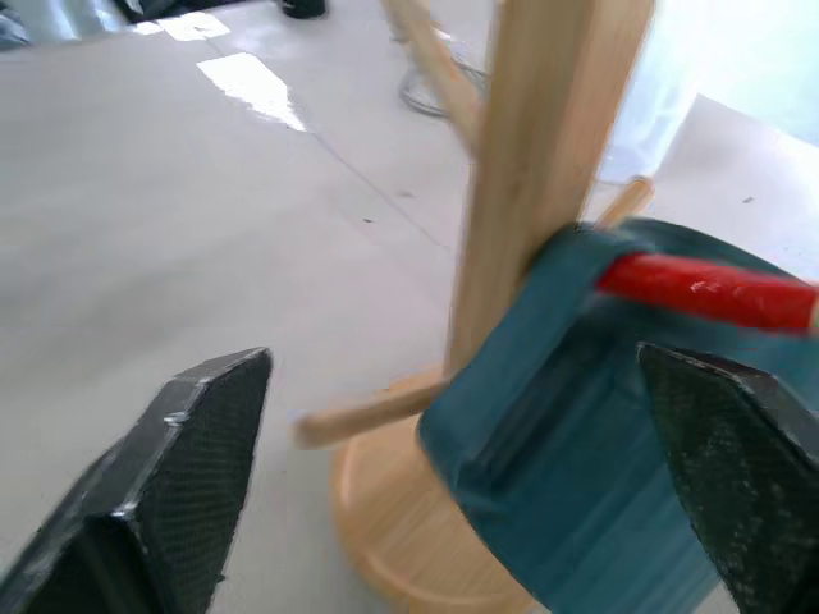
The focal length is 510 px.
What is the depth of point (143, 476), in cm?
6.0
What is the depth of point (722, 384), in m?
0.075
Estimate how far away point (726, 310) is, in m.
0.097
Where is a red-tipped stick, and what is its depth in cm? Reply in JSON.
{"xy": [704, 287], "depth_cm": 9.8}
